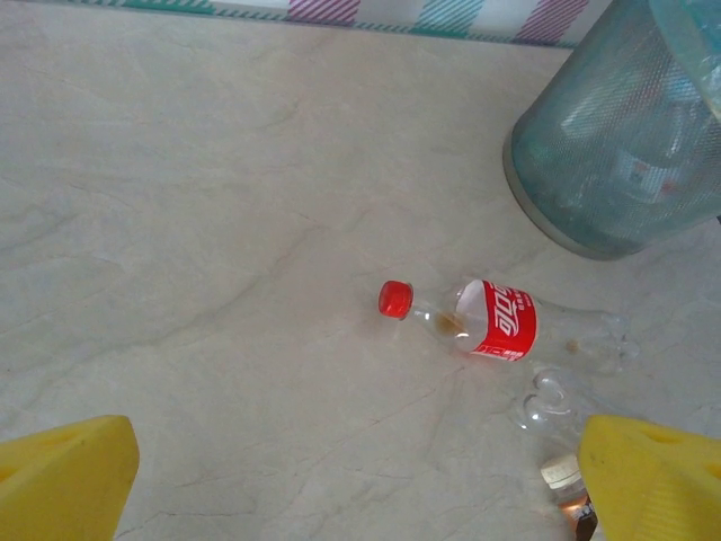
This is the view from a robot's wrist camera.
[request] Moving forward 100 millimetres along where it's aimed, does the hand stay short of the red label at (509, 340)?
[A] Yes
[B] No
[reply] A
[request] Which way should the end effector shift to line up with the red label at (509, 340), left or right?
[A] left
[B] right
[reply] B
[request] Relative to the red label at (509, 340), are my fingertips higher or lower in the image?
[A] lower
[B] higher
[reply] A
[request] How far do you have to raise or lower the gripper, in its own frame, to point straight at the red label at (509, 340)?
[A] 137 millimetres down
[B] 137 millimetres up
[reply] A
